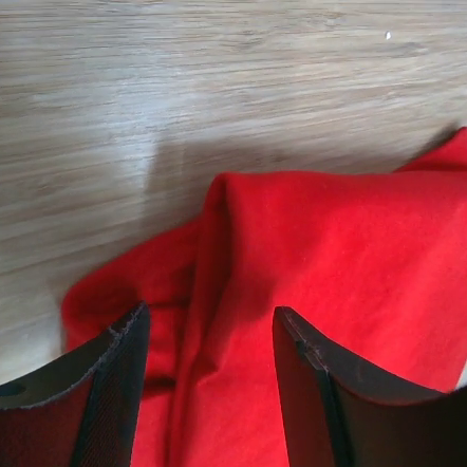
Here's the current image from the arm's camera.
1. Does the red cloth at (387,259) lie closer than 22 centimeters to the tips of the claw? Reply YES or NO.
YES
